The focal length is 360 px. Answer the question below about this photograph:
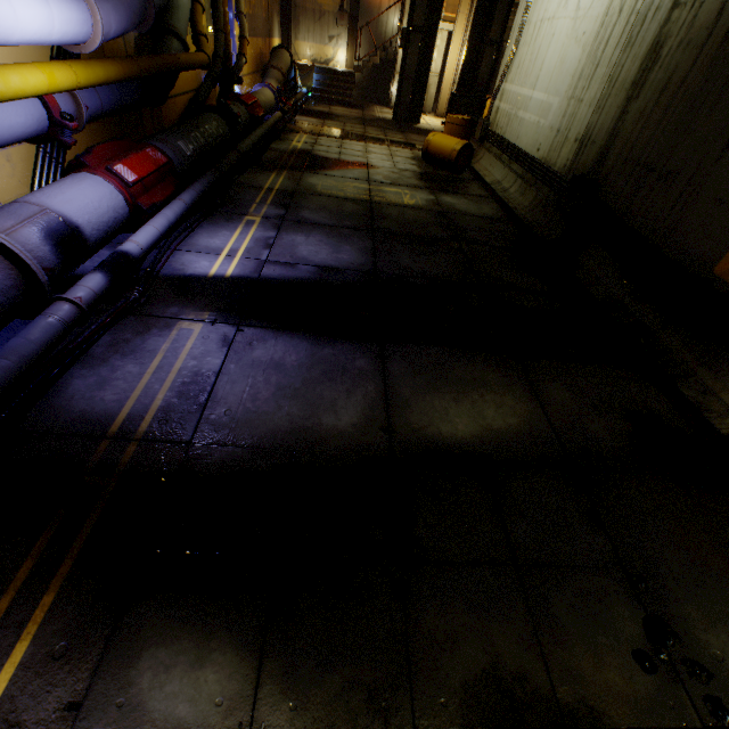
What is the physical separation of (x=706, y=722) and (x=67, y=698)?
310 centimetres

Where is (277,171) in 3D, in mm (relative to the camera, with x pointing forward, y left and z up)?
(8047, 1924, 4262)

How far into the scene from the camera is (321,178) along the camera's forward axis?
8.10 m

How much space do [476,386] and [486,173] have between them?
9154 mm

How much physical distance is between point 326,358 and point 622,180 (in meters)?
5.49

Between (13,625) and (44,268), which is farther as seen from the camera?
(44,268)

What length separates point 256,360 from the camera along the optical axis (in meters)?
3.43

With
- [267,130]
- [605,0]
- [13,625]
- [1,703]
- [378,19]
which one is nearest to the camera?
[1,703]

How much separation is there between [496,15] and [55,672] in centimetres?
2006

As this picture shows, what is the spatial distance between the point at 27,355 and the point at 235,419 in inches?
63.6

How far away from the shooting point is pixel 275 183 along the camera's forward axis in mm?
7379

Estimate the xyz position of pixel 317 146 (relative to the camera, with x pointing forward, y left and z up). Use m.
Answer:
(10.38, 1.35, 6.21)

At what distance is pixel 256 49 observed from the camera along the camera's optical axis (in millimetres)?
14539

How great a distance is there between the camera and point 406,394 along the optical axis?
3.35 metres

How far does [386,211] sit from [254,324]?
4.38m

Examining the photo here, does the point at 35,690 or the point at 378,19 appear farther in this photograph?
the point at 378,19

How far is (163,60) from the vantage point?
5504 millimetres

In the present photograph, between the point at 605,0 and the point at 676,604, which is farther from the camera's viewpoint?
the point at 605,0

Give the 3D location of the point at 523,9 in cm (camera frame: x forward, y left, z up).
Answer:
(948, -413, 922)

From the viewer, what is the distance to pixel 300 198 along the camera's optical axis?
22.7 ft

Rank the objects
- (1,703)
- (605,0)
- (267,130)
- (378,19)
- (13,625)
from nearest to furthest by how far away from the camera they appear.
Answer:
(1,703)
(13,625)
(605,0)
(267,130)
(378,19)

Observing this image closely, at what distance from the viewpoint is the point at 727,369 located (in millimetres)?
3846

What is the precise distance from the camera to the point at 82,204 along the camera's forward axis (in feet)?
12.8
